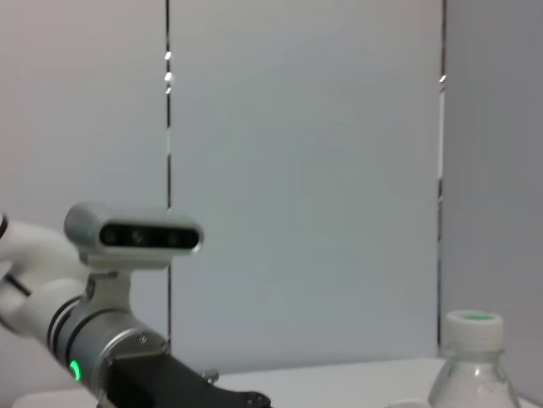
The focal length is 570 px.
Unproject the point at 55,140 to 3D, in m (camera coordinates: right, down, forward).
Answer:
(-0.283, -0.083, 0.755)

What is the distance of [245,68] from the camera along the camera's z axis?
802 mm

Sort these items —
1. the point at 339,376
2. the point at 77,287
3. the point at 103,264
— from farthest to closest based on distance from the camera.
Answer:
1. the point at 339,376
2. the point at 77,287
3. the point at 103,264

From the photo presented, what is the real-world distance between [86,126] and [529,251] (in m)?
0.581

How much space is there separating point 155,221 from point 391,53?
0.577 metres

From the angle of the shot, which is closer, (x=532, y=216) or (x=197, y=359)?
(x=532, y=216)

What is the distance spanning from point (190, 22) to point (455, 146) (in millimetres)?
411

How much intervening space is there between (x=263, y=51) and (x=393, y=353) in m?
0.486

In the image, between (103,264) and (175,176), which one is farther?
(175,176)

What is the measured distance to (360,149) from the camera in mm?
840

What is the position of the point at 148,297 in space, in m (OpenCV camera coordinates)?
(-0.171, 0.130, 0.793)

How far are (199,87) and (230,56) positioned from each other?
0.199 ft

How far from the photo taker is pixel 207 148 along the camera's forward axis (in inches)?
31.36

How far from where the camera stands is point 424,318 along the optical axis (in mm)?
870

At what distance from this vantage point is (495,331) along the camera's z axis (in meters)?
0.315

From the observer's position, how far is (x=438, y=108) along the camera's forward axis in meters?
0.859

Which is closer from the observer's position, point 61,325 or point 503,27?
point 61,325

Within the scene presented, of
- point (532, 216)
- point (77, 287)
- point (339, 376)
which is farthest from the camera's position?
point (339, 376)

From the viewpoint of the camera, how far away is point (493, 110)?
742 mm

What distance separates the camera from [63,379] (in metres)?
0.753

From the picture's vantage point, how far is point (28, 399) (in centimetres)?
70.3

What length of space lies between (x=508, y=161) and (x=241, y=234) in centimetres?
36.5

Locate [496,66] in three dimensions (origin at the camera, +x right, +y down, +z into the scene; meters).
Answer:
(0.287, -0.175, 0.736)
